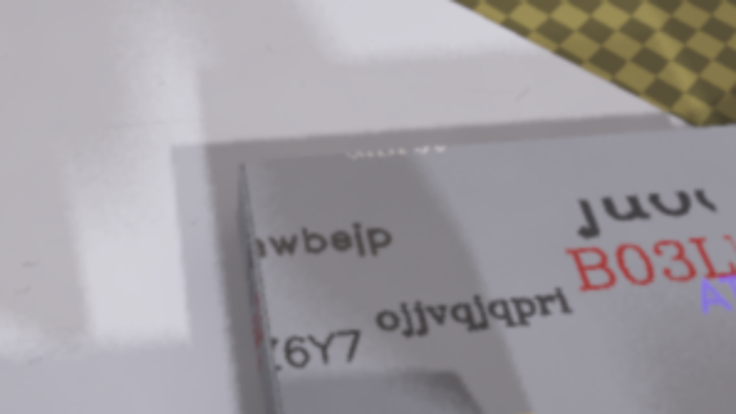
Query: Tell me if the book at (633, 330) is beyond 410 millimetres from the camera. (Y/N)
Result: N
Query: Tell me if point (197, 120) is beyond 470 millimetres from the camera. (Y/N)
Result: N
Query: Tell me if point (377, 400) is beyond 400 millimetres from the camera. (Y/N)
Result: N
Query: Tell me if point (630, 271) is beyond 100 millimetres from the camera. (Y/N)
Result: Y
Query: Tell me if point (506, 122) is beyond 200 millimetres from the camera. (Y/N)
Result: Y
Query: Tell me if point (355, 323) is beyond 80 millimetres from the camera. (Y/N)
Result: Y
